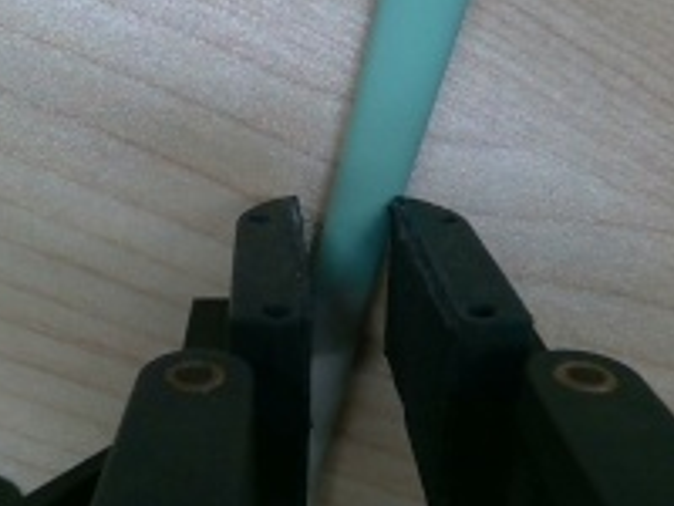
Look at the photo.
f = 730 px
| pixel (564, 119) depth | 4 in |
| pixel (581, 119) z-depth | 4 in |
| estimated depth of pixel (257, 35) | 4 in |
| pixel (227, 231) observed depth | 4 in |
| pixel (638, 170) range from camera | 5 in |
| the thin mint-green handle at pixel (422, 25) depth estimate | 4 in |
